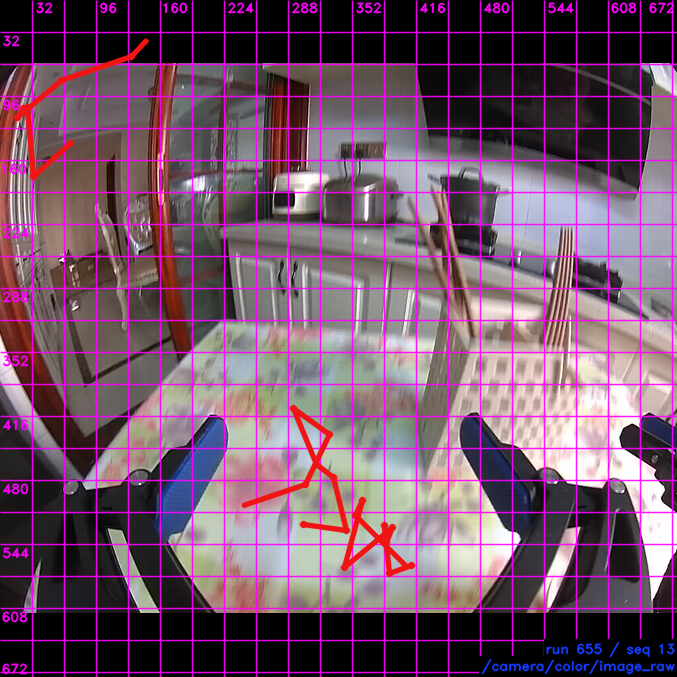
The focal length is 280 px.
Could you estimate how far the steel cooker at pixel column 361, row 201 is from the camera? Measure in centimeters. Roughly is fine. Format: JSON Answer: {"answer_cm": 95}
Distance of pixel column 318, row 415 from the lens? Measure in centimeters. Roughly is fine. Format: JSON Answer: {"answer_cm": 31}
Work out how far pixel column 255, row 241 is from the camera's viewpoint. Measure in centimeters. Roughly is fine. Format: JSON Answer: {"answer_cm": 102}
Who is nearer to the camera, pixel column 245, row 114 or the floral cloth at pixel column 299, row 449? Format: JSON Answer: {"answer": "floral cloth at pixel column 299, row 449"}
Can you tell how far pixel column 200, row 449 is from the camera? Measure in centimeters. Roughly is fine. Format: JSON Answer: {"answer_cm": 8}
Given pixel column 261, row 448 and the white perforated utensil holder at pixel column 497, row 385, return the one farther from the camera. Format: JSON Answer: {"answer": "pixel column 261, row 448"}
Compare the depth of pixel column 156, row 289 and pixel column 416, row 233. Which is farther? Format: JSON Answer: {"answer": "pixel column 156, row 289"}
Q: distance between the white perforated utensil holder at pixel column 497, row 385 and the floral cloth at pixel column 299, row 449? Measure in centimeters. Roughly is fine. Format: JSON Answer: {"answer_cm": 19}
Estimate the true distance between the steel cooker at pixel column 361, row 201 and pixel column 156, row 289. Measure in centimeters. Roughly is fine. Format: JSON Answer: {"answer_cm": 269}
